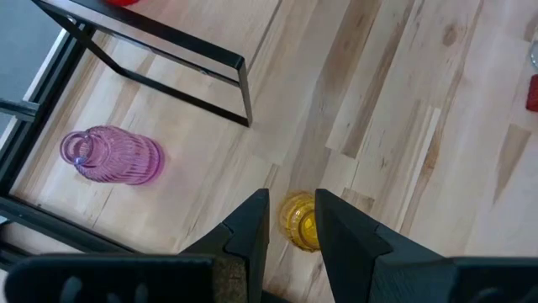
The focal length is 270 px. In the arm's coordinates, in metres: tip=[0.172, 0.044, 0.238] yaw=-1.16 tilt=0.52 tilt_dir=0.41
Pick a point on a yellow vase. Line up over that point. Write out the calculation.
Yellow vase: pixel (296, 213)
Spot straight below the gripper: (280, 200)
Error right in the picture ≈ 0.014 m
Error up in the picture ≈ -0.011 m
Picture right, in the arm's axes = (cos(yaw), sin(yaw)) = (cos(-1.16), sin(-1.16)) = (0.399, -0.917)
Picture up, in the arm's axes = (-sin(yaw), cos(yaw)) = (0.917, 0.399)
Move = error right * picture right + error up * picture up = 0.014 * (0.399, -0.917) + (-0.011) * (0.917, 0.399) = (-0.005, -0.017) m
Goal = tip + move = (0.172, 0.044) + (-0.005, -0.017) = (0.167, 0.027) m
Distance to move = sqrt((-0.005)^2 + (-0.017)^2) = 0.018 m
Lined up already (within 0.02 m)? 0.018 < 0.02, so yes
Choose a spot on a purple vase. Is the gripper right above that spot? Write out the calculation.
Purple vase: pixel (114, 156)
Spot straight below the gripper: (280, 200)
Error right in the picture ≈ -0.167 m
Error up in the picture ≈ 0.045 m
Picture right, in the arm's axes = (cos(yaw), sin(yaw)) = (cos(-1.16), sin(-1.16)) = (0.399, -0.917)
Picture up, in the arm's axes = (-sin(yaw), cos(yaw)) = (0.917, 0.399)
Move = error right * picture right + error up * picture up = -0.167 * (0.399, -0.917) + 0.045 * (0.917, 0.399) = (-0.025, 0.171) m
Goal = tip + move = (0.172, 0.044) + (-0.025, 0.171) = (0.147, 0.215) m
Distance to move = sqrt((-0.025)^2 + 0.171^2) = 0.173 m
Lined up (within 0.02 m)? 0.173 >= 0.02, so no
